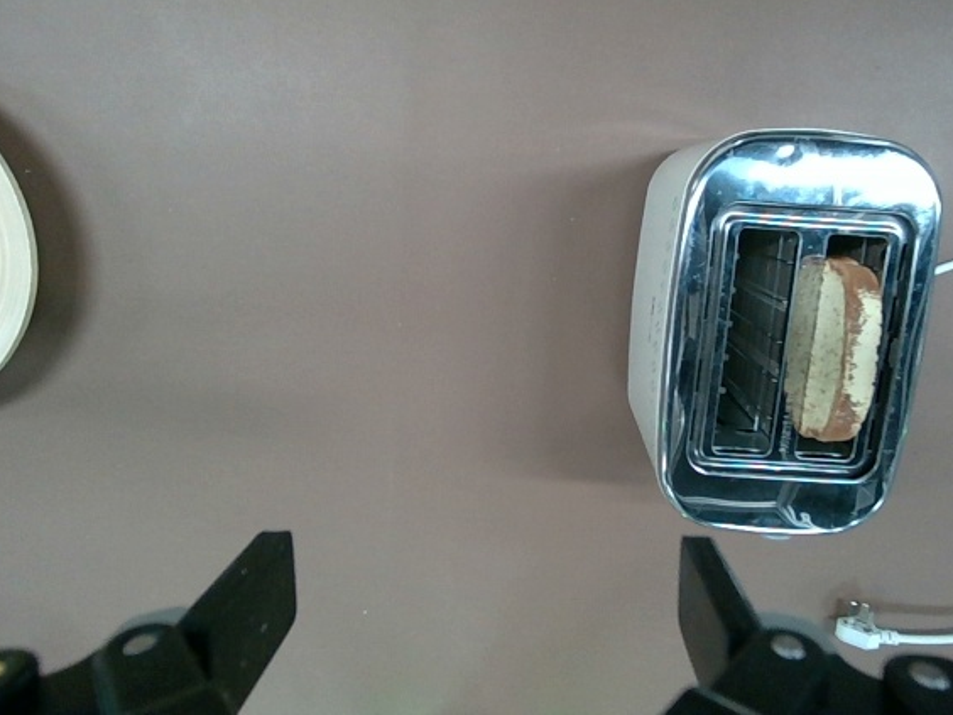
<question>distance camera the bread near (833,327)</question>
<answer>Measured from the camera, the bread near (833,327) is 37.9 centimeters away.</answer>
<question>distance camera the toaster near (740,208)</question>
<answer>Measured from the camera, the toaster near (740,208) is 37.5 centimeters away.</answer>
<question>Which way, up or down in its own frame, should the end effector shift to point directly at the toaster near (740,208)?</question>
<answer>In the end effector's frame, the vertical direction toward the toaster near (740,208) is up.</answer>
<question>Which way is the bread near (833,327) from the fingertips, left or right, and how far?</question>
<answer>The left/right gap between the gripper fingers and the bread near (833,327) measures 18.6 centimeters to the right.</answer>
